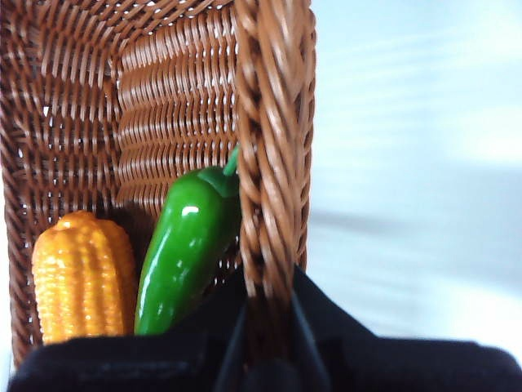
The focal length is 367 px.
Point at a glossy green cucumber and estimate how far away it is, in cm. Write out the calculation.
Pixel: (183, 254)
Opposite edges: (155, 230), (225, 254)
Apparent size = √((225 − 155)² + (254 − 230)²) = 74 px
Actual size ≈ 2.9 cm
Distance from the camera = focal length × actual size ÷ apparent size = 367 × 2.9 ÷ 74 = 14.4 cm
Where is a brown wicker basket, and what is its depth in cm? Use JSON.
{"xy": [172, 107], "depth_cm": 20.5}
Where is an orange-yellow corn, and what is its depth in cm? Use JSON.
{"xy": [82, 278], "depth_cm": 18.7}
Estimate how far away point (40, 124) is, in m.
0.221
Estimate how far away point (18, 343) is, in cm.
21.0
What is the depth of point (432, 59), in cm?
24.4
